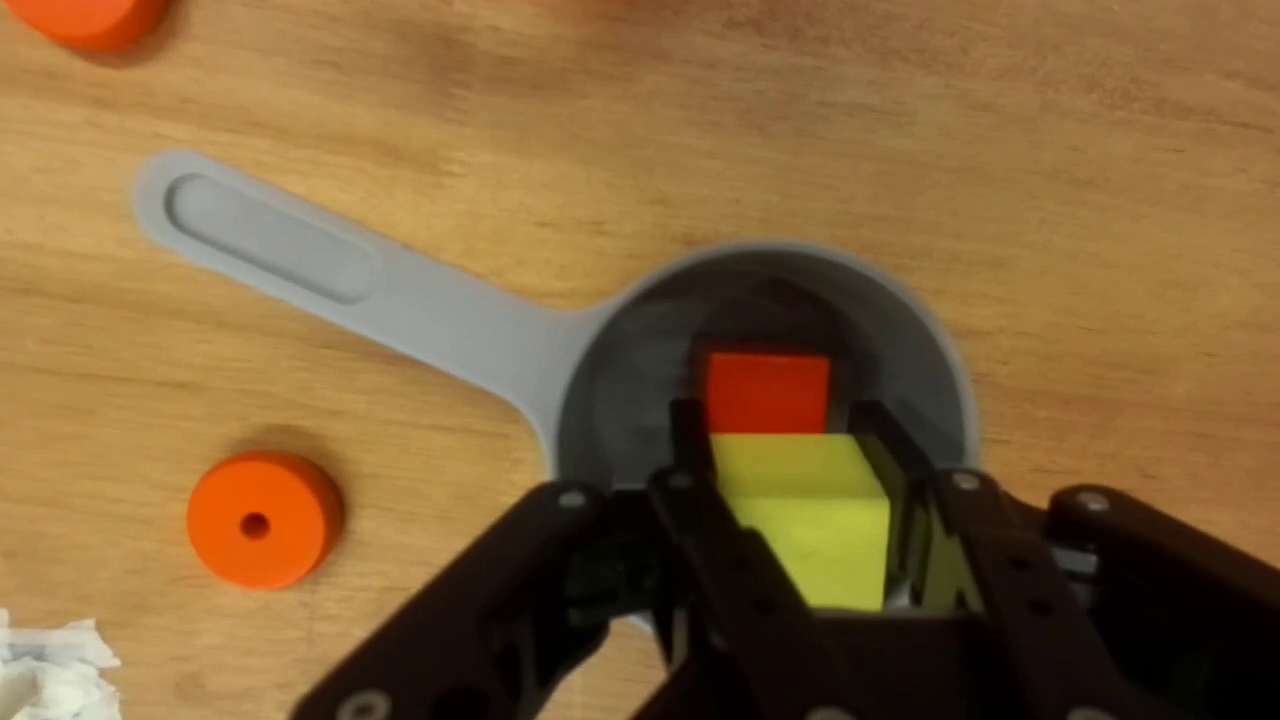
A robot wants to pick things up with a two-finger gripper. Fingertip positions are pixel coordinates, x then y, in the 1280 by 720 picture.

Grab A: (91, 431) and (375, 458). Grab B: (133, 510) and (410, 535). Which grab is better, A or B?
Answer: B

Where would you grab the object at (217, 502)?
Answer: [[193, 429], [347, 591]]

